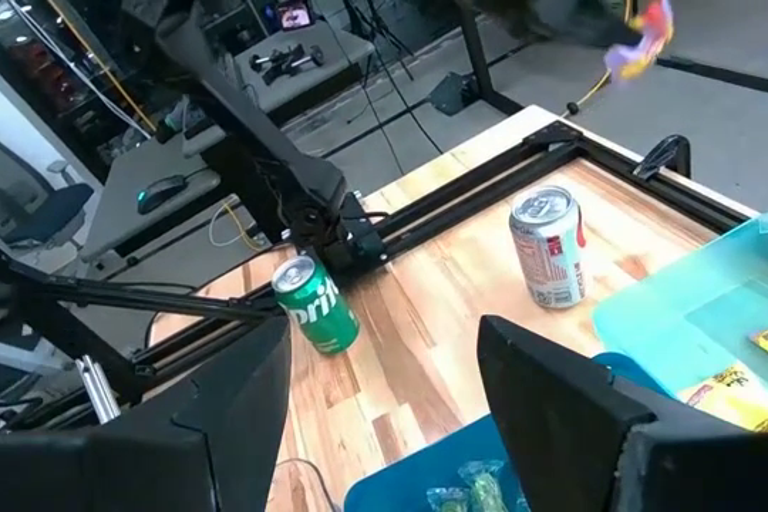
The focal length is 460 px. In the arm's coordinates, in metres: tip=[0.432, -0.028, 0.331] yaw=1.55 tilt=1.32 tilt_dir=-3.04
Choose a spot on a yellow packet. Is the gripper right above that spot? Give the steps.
Yellow packet: at (731, 397)
Going straight down, the gripper lands: below the image
Gap right in the image ≈ 0.165 m
Gap up in the image ≈ 0.139 m
Image right, in the arm's axes = (cos(yaw), sin(yaw)) = (cos(1.55), sin(1.55)) = (0.021, 1.000)
Image up, in the arm's axes = (-sin(yaw), cos(yaw)) = (-1.000, 0.021)
Move = gap right × image right + gap up × image up = 0.165 × (0.021, 1.000) + 0.139 × (-1.000, 0.021) = (-0.136, 0.168) m
Goal = tip + move = (0.432, -0.028) + (-0.136, 0.168) = (0.296, 0.140) m
Distance to move = √((-0.136)² + 0.168²) = 0.216 m
Lined up (within 0.02 m)? 0.216 ≥ 0.02, so no
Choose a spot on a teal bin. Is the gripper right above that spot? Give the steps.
Teal bin: at (681, 320)
Going straight down, the gripper lands: below the image
Gap right in the image ≈ 0.177 m
Gap up in the image ≈ 0.229 m
Image right, in the arm's axes = (cos(yaw), sin(yaw)) = (cos(1.55), sin(1.55)) = (0.021, 1.000)
Image up, in the arm's axes = (-sin(yaw), cos(yaw)) = (-1.000, 0.021)
Move = gap right × image right + gap up × image up = 0.177 × (0.021, 1.000) + 0.229 × (-1.000, 0.021) = (-0.225, 0.182) m
Goal = tip + move = (0.432, -0.028) + (-0.225, 0.182) = (0.207, 0.154) m
Distance to move = √((-0.225)² + 0.182²) = 0.289 m
Lined up (within 0.02 m)? 0.289 ≥ 0.02, so no
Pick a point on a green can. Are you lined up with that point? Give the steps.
Green can: at (307, 296)
Going straight down, the gripper lands: below the image
Gap right in the image ≈ -0.160 m
Gap up in the image ≈ 0.309 m
Image right, in the arm's axes = (cos(yaw), sin(yaw)) = (cos(1.55), sin(1.55)) = (0.021, 1.000)
Image up, in the arm's axes = (-sin(yaw), cos(yaw)) = (-1.000, 0.021)
Move = gap right × image right + gap up × image up = -0.160 × (0.021, 1.000) + 0.309 × (-1.000, 0.021) = (-0.312, -0.154) m
Goal = tip + move = (0.432, -0.028) + (-0.312, -0.154) = (0.120, -0.182) m
Distance to move = √((-0.312)² + (-0.154)²) = 0.348 m
Lined up (within 0.02 m)? 0.348 ≥ 0.02, so no
